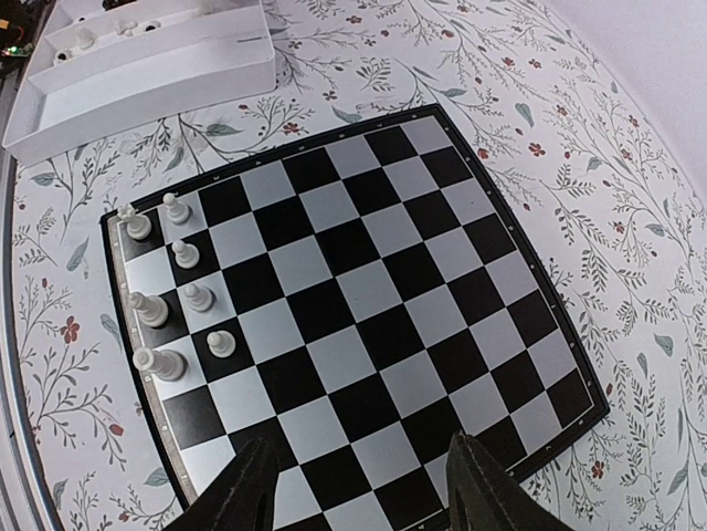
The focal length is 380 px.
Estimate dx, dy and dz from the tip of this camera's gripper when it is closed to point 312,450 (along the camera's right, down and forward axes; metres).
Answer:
(-0.026, 0.053, 0.100)

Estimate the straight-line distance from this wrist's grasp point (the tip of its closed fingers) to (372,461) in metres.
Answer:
0.118

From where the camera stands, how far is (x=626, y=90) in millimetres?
377

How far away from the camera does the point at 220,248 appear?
9.04 inches

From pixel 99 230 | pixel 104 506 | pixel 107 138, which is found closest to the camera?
pixel 104 506

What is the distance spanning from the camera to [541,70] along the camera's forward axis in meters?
0.358

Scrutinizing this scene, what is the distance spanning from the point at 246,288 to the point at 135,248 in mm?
86

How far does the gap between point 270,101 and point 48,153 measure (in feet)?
0.706

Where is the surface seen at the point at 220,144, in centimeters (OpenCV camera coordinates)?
(-10.8, -9.5, 27.7)

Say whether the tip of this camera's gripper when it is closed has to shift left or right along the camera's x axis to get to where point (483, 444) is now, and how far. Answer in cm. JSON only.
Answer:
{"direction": "right", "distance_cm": 7.7}

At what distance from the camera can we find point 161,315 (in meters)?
0.204

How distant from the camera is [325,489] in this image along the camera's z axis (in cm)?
18.6

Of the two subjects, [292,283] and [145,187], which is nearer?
[292,283]

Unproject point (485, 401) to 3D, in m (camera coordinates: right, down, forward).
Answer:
(0.080, 0.085, 0.212)

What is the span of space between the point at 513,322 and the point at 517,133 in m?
0.185

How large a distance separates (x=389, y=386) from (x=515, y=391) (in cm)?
8.3

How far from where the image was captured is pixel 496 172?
294mm

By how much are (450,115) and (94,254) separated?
31.5 cm

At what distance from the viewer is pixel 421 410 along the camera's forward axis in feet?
0.678

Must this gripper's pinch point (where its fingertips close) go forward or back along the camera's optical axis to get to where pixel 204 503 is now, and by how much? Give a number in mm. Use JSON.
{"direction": "back", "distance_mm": 33}

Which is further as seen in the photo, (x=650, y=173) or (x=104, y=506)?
(x=650, y=173)

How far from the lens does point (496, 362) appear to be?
0.725 ft

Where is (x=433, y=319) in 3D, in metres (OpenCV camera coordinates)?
(0.048, 0.034, 0.227)

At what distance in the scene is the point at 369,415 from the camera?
0.203m

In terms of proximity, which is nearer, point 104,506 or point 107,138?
point 104,506

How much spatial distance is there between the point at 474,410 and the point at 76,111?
1.396 ft

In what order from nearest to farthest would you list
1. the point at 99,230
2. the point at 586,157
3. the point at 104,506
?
the point at 104,506 → the point at 99,230 → the point at 586,157
